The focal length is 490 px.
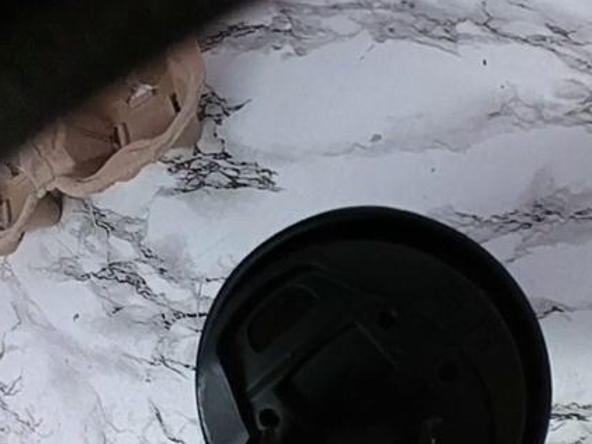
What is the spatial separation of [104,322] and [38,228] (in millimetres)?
86

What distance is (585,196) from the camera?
20.4cm

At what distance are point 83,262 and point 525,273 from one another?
0.244 meters

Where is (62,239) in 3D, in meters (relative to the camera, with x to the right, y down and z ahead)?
(-0.148, 0.012, 0.284)

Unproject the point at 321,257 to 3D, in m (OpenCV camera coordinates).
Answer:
(0.006, 0.008, 0.115)

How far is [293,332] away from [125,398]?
185mm

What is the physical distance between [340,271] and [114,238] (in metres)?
0.199

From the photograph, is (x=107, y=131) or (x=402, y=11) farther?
(x=107, y=131)

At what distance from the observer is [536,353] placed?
3.76 inches

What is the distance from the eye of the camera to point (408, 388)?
0.313 ft

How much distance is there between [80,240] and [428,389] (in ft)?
0.803

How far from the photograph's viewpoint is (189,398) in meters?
0.236

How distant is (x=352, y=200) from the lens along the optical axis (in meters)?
0.237

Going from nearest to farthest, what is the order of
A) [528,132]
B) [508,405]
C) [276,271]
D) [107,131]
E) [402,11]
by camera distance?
[508,405] → [276,271] → [528,132] → [402,11] → [107,131]

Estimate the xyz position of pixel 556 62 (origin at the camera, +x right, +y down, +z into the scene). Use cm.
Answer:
(13.9, -8.6, 22.4)

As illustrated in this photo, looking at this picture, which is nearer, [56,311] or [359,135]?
[359,135]

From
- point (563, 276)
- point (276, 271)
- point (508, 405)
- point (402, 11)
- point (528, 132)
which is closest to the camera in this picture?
point (508, 405)

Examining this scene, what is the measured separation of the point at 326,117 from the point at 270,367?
17.5cm

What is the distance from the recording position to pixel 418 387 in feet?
0.313

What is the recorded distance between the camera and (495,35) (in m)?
0.238

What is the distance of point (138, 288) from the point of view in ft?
0.851

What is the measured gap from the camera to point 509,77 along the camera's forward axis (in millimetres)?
230

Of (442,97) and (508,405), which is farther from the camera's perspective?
(442,97)
